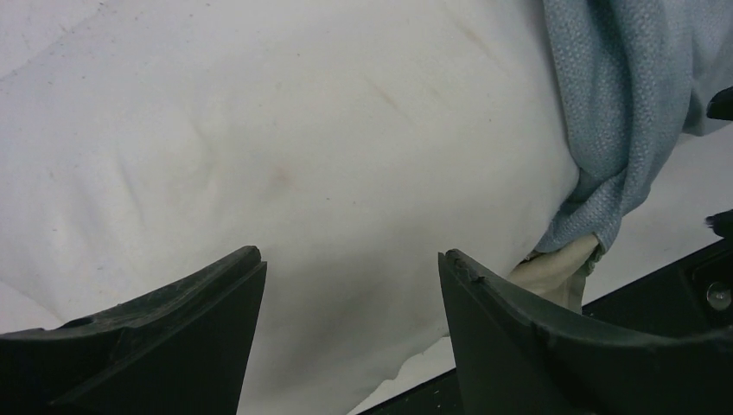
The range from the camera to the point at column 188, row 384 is 3.5 inches.
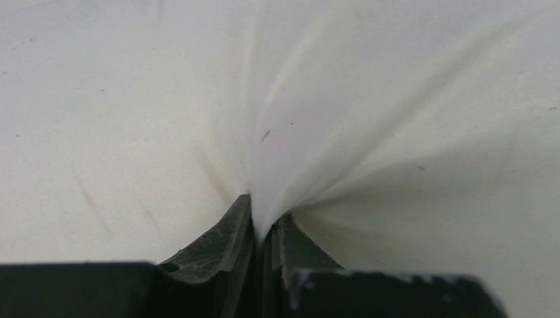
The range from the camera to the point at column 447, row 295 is 1.2 inches.
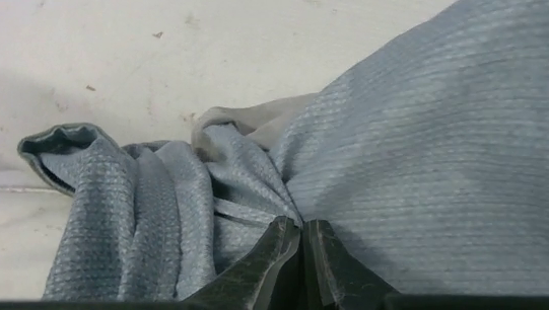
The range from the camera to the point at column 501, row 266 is 5.8 inches.
